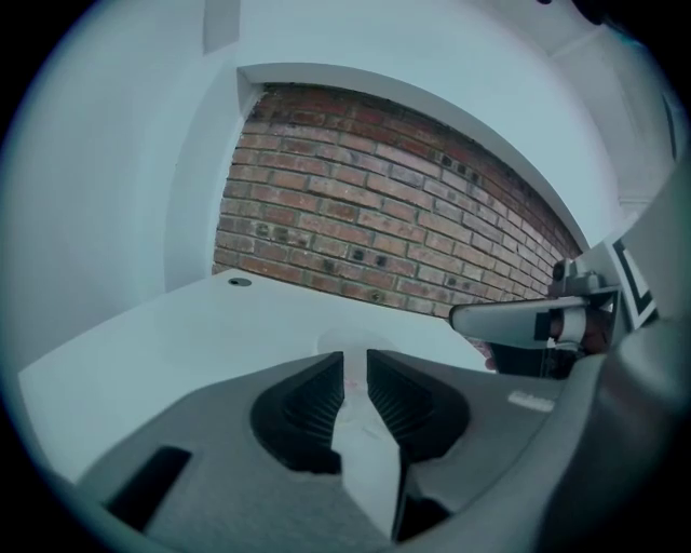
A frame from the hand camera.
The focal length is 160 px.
<question>From the camera, how far is the surface at (389,248)? Roughly is fine.</question>
<answer>I'd estimate 0.51 m.</answer>
<question>How much deeper does the surface at (441,138) sit in the image than the surface at (281,355)? Roughly is fine.</question>
<answer>The surface at (441,138) sits 0.20 m further back.</answer>
<question>From the camera, how far is the surface at (289,286)? Roughly is fine.</question>
<answer>I'd say 0.50 m.</answer>
<question>how far the surface at (289,286) from the surface at (441,138)
Roughly is fine.</question>
<answer>My estimate is 0.73 m.</answer>
<question>The surface at (201,215) is how far from the surface at (281,355)? Roughly is fine.</question>
<answer>0.50 m or so.</answer>
